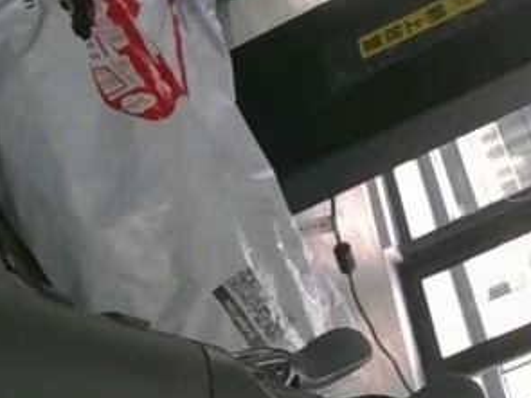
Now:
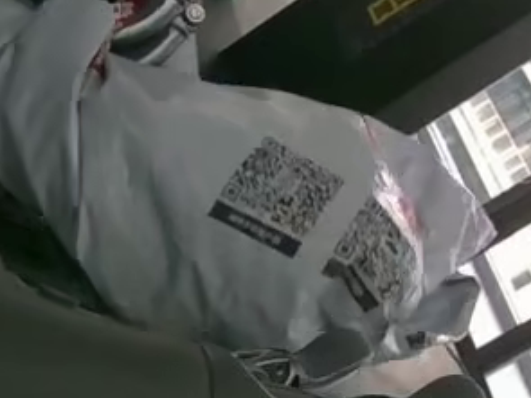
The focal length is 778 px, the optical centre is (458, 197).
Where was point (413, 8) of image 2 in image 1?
[402, 46]
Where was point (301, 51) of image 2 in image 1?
[288, 74]
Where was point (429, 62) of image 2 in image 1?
[411, 104]
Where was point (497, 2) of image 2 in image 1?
[486, 54]
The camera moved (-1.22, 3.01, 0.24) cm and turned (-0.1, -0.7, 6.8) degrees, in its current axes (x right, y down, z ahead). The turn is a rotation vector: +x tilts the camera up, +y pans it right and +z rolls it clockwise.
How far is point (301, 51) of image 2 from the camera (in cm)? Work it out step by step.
In image 1: (288, 74)
Lens distortion: small
Corrected for the turn = (288, 74) rotated by (0.1, 0.7, -6.8) degrees = (284, 93)
Shift in y = 93 - 51 = 42 px
Pixels from centre = 93 - 197 = -104 px
Depth = (focal length × move down - pixels from centre × move ahead) / shift = (778 × 3.01 - (-104) × 0.24) / 42 = (2341.78 - (-24.96)) / 42 = 2366.74 / 42 = 56.4 cm
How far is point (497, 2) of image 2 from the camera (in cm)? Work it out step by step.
In image 1: (486, 54)
Lens distortion: small
Corrected for the turn = (486, 54) rotated by (0.1, 0.7, -6.8) degrees = (478, 50)
Shift in y = 50 - 2 = 48 px
Pixels from centre = 50 - 197 = -147 px
Depth = (focal length × move down - pixels from centre × move ahead) / shift = (778 × 3.01 - (-147) × 0.24) / 48 = (2341.78 - (-35.28)) / 48 = 2377.06 / 48 = 49.5 cm
